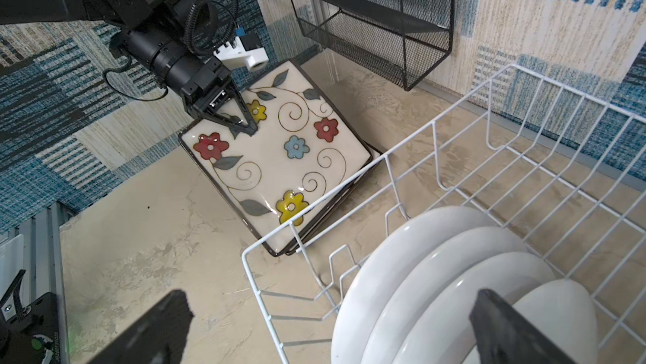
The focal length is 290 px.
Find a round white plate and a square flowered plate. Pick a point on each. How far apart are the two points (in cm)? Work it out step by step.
Round white plate: pixel (427, 230), depth ≈ 22.5 cm
Square flowered plate: pixel (271, 171), depth ≈ 43.9 cm
Offset across the image ≈ 16.5 cm
Depth offset = 43.9 - 22.5 = 21.4 cm
Straight-line distance = √(offset across the image² + depth offset²) = √(16.5² + 21.4²) = 27.0 cm
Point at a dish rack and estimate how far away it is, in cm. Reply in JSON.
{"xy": [527, 175], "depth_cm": 43.4}
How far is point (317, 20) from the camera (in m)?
0.77
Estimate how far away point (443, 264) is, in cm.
20.4
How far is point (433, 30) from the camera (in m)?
0.49
